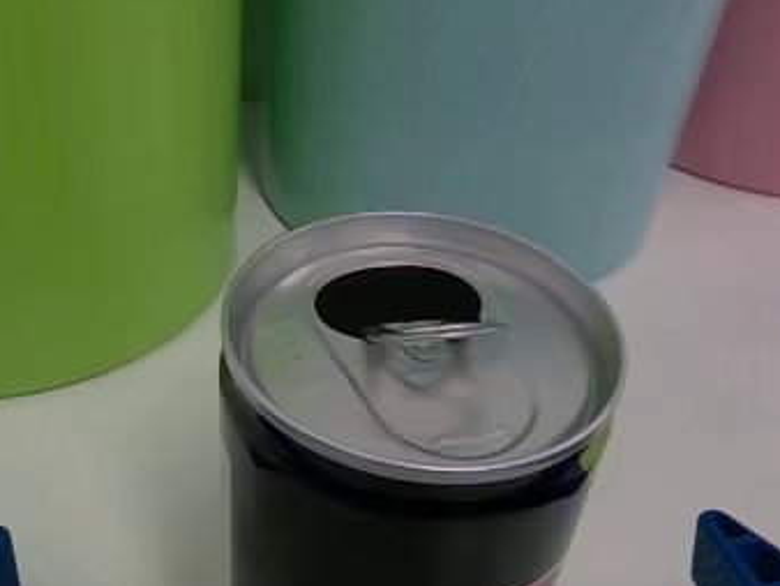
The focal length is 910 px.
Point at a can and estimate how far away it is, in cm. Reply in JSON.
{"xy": [411, 457], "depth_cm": 10.0}
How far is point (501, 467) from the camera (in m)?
0.10
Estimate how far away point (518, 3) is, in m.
0.24
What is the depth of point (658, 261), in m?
0.33
